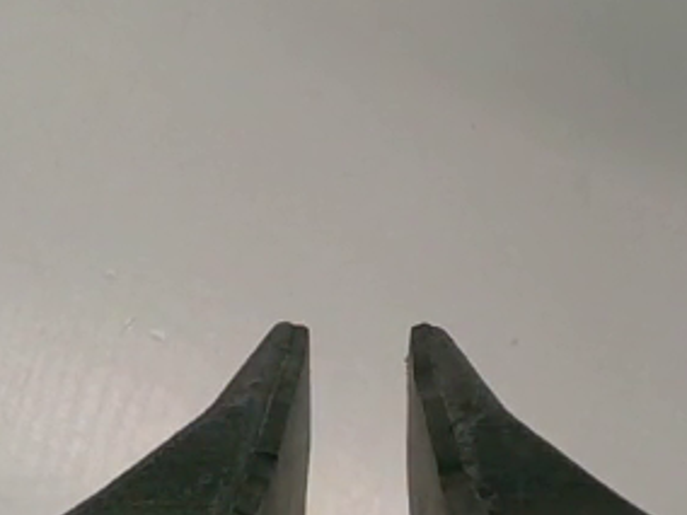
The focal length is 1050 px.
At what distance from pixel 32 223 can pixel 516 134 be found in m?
0.125

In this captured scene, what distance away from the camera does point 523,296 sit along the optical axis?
0.814 ft

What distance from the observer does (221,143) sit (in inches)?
10.14

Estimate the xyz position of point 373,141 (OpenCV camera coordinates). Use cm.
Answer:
(0.7, -2.8, 25.0)

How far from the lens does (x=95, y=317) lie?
27.0 centimetres

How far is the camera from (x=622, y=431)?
0.814 feet

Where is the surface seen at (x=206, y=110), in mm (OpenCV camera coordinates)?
(-34, -36, 257)

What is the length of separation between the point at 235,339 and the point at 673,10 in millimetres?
131

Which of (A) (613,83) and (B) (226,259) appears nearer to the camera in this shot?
(A) (613,83)

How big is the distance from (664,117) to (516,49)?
0.037 meters

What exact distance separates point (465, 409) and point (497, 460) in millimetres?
14

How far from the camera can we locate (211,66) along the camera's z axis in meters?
0.255

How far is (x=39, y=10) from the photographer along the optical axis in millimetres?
262

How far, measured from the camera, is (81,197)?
0.267m

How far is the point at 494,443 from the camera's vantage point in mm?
98

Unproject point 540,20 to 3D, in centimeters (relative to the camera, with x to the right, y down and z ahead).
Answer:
(4.6, -5.5, 23.9)

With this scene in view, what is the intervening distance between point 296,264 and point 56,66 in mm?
79

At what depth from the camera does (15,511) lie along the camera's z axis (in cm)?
28.3

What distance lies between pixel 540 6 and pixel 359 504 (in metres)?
0.129
